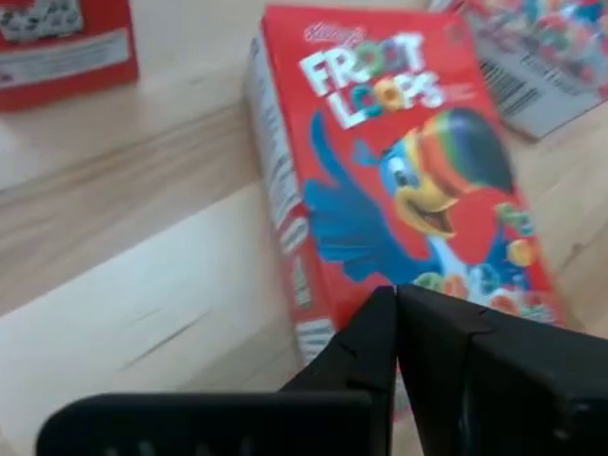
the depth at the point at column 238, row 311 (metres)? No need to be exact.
About 0.15 m.
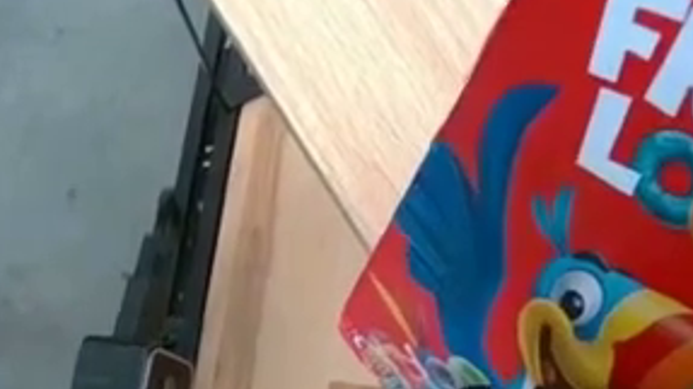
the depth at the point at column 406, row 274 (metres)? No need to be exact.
About 0.13 m.
